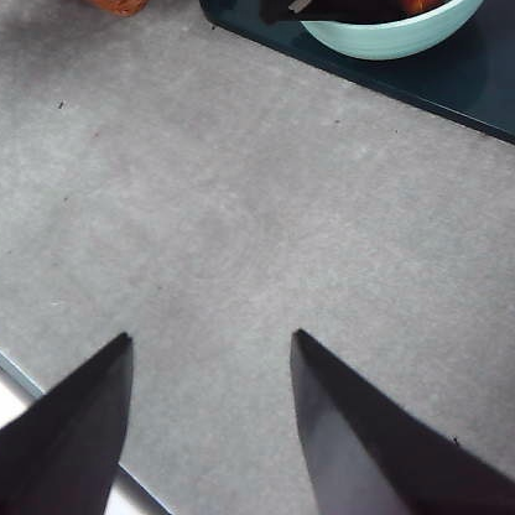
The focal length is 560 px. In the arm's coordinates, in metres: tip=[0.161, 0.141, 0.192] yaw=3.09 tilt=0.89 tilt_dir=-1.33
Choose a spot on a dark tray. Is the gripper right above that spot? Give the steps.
Dark tray: pixel (514, 76)
Going straight down, the gripper lands at: (330, 433)
Gap right in the picture ≈ 0.118 m
Gap up in the picture ≈ 0.180 m
Picture right, in the arm's axes = (cos(yaw), sin(yaw)) = (cos(3.09), sin(3.09)) = (-0.999, 0.052)
Picture up, in the arm's axes = (-sin(yaw), cos(yaw)) = (-0.052, -0.999)
Move = gap right × picture right + gap up × picture up = 0.118 × (-0.999, 0.052) + 0.180 × (-0.052, -0.999) = (-0.127, -0.174) m
Goal = tip + move = (0.161, 0.141) + (-0.127, -0.174) = (0.034, -0.033) m
Distance to move = √((-0.127)² + (-0.174)²) = 0.215 m
Lined up (within 0.02 m)? 0.215 ≥ 0.02, so no
